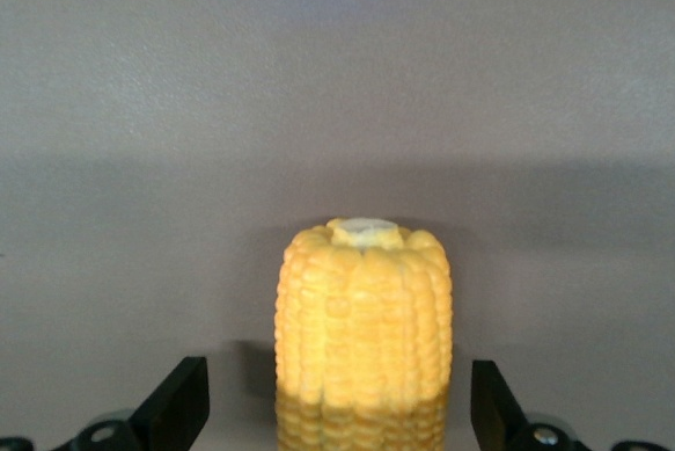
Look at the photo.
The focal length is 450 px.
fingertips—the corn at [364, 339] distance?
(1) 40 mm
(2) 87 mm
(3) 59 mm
(3)
